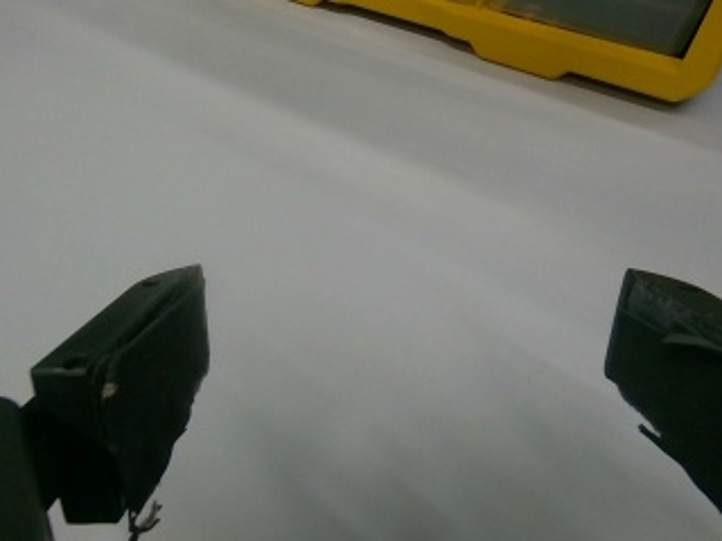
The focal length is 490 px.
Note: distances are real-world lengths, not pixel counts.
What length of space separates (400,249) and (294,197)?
0.058m

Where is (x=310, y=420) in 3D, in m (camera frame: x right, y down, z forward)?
(-0.016, 0.048, 0.156)

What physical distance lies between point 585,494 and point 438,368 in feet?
0.185

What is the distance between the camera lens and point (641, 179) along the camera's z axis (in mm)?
235

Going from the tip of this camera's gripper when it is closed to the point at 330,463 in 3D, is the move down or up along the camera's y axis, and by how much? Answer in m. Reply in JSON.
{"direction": "down", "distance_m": 0.052}

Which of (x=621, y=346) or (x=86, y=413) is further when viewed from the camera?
(x=621, y=346)

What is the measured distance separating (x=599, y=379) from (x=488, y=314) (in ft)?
0.140

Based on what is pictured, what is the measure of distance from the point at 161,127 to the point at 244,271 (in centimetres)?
12.2

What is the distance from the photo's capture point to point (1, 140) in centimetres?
25.8

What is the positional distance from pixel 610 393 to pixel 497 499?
5.5 cm

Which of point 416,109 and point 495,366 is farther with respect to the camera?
point 416,109

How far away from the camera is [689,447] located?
74 millimetres

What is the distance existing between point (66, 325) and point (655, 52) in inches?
12.37

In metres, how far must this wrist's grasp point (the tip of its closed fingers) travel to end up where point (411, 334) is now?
0.068

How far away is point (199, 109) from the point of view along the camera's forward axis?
0.278 meters

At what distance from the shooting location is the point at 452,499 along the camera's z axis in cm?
14.0

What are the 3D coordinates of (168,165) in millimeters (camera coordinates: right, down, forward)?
(-96, -52, 244)

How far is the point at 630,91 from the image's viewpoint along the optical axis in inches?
11.31

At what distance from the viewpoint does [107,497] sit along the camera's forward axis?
0.220ft

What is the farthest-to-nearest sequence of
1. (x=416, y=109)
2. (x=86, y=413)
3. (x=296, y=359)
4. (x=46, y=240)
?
(x=416, y=109)
(x=46, y=240)
(x=296, y=359)
(x=86, y=413)

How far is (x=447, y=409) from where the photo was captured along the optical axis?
15.8cm

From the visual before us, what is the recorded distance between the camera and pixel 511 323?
180 mm

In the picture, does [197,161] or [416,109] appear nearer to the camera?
[197,161]

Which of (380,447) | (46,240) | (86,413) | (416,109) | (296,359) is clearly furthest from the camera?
(416,109)

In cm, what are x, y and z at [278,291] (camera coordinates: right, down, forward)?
(-3.2, 0.8, 19.1)

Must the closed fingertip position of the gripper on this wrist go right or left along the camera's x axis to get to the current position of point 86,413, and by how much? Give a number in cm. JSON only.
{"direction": "left", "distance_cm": 4.3}

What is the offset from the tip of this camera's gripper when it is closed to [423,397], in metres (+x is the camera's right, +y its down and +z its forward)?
(0.012, 0.035, 0.049)
